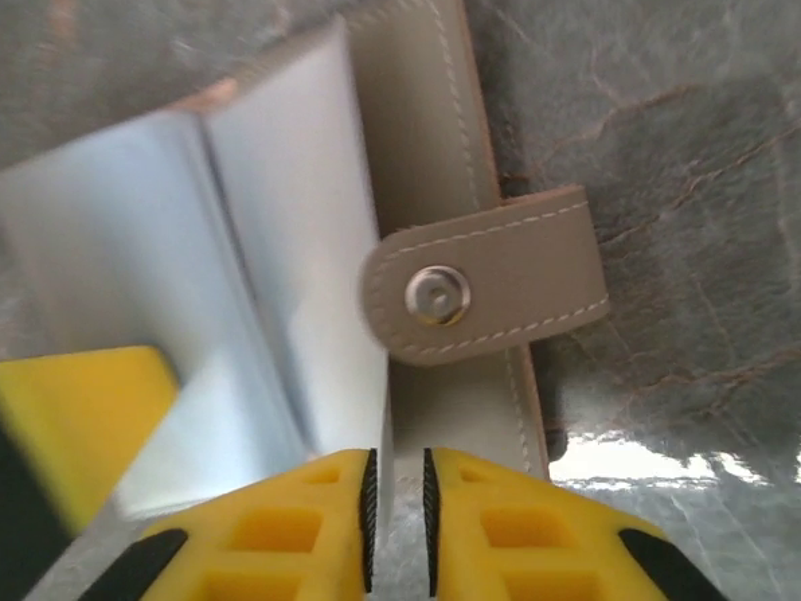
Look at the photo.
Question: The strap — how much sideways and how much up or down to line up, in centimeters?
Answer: 1.9 centimeters right, then 3.4 centimeters up

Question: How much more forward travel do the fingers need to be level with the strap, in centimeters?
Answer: 0.8 centimeters

